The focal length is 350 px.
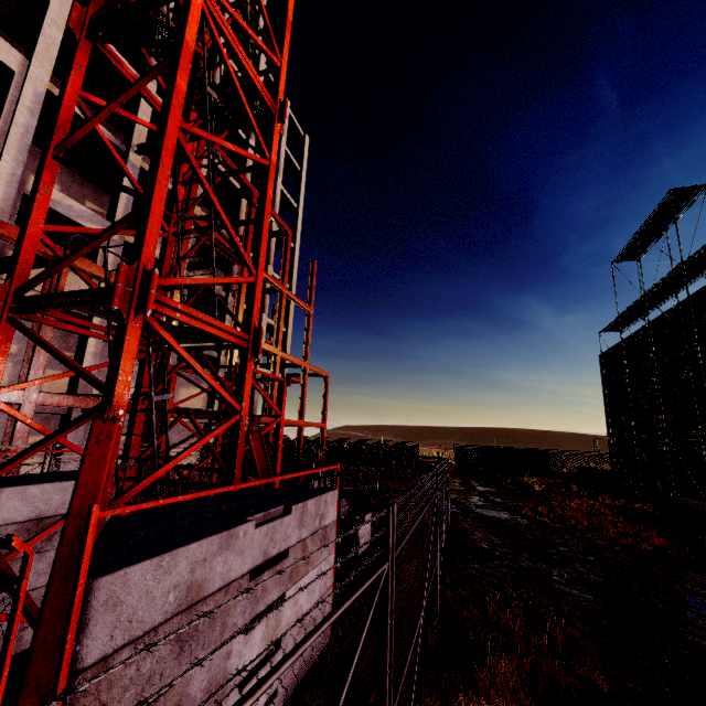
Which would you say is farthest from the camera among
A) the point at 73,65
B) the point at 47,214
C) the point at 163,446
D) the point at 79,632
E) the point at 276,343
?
the point at 276,343

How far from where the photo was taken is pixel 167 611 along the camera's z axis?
274 cm

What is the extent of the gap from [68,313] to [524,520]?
68.8ft

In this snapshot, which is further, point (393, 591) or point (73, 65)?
point (73, 65)

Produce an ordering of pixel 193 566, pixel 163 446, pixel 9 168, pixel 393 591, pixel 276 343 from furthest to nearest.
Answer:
pixel 276 343 → pixel 9 168 → pixel 163 446 → pixel 193 566 → pixel 393 591

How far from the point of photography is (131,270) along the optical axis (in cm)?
415

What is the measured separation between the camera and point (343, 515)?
32.9 ft

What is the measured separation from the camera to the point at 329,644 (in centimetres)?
563

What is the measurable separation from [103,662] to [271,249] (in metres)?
28.1

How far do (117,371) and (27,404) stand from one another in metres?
7.74

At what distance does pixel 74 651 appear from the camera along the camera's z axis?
214 centimetres

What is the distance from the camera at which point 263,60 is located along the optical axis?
27.5 metres

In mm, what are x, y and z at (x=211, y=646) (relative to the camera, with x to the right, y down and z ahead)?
(-1282, 2658, 3191)

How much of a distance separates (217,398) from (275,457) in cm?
283

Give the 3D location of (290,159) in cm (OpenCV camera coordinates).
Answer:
(-572, -1777, 3241)

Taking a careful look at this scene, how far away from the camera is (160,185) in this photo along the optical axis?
450 centimetres

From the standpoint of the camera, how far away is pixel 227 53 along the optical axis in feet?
27.5

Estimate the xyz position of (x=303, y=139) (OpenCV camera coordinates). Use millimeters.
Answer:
(-4811, -20918, 34594)

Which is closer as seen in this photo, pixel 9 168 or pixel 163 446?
pixel 163 446

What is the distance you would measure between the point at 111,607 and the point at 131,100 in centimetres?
2385

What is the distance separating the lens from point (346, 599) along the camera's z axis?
2.08 m

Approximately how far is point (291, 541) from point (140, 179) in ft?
66.9

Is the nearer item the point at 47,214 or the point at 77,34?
the point at 77,34
